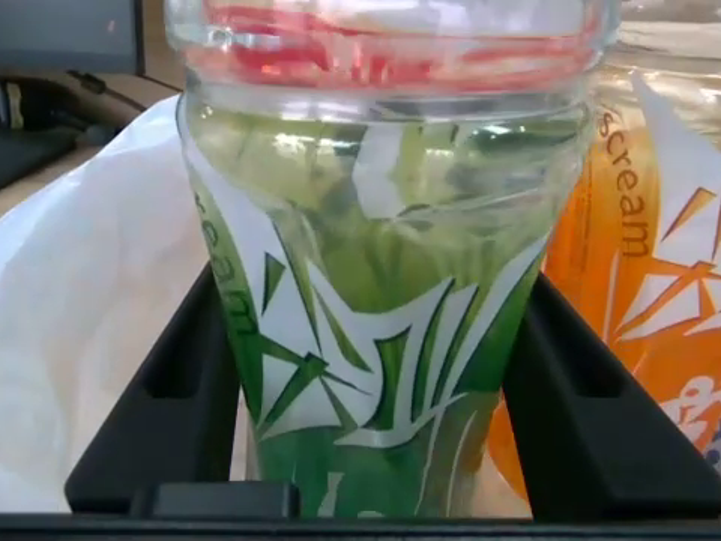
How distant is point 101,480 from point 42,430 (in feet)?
0.286

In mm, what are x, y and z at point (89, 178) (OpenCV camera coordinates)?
(-90, -31, 161)

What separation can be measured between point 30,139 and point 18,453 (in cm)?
55.3

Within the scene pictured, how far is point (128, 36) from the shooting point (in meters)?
0.410

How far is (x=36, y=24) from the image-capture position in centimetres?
40.9

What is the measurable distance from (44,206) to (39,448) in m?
0.069

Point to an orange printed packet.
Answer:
(666,301)

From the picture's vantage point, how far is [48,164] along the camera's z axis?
1.680 feet

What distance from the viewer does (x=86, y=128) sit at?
0.604 m

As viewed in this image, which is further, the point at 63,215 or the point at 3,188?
the point at 3,188

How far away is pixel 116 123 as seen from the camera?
0.593 m

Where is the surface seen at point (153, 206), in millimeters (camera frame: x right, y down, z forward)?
(-80, -25, 189)

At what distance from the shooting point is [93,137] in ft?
1.833

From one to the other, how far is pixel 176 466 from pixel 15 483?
2.99 inches

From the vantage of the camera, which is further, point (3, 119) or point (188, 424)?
point (3, 119)

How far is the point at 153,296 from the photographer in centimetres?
20.4

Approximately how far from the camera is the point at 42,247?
0.144 meters

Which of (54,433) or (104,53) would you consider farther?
(104,53)
